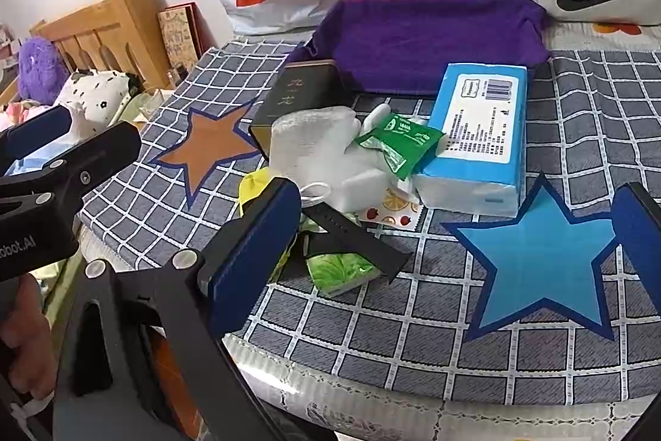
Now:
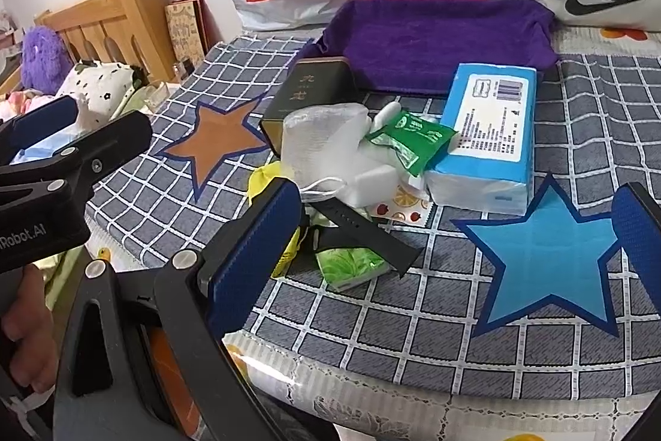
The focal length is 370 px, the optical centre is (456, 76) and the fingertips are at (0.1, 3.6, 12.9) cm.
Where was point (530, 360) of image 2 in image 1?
[523, 365]
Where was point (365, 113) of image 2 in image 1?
[353, 116]
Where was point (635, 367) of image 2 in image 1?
[631, 371]
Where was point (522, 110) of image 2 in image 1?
[511, 110]
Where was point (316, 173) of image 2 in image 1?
[304, 178]
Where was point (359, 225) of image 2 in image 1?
[347, 230]
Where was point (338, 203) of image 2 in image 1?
[327, 208]
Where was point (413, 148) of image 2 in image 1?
[401, 151]
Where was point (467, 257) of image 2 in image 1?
[458, 261]
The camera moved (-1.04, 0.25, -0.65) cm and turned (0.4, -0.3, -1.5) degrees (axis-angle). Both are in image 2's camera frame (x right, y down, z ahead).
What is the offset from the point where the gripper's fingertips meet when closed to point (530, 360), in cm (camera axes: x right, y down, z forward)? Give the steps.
Match in image 1: (523, 365)
Lens distortion: too large to triangulate
Estimated depth: about 20.6 cm
Right of the camera: about 5.4 cm
Down from the camera: about 20.6 cm
Offset = (right, down, depth) - fingertips = (5.4, 20.6, 20.6) - (0.1, 3.6, 12.9) = (5.3, 17.0, 7.7) cm
Between the fingers? no
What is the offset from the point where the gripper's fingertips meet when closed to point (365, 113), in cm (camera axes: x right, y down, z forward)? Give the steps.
Match in image 1: (353, 116)
Lens distortion: too large to triangulate
Estimated depth: about 35.4 cm
Right of the camera: about -8.9 cm
Down from the camera: about 3.6 cm
Offset = (right, down, depth) - fingertips = (-8.9, 3.6, 35.4) - (0.1, 3.6, 12.9) = (-9.0, 0.0, 22.5) cm
Between the fingers? no
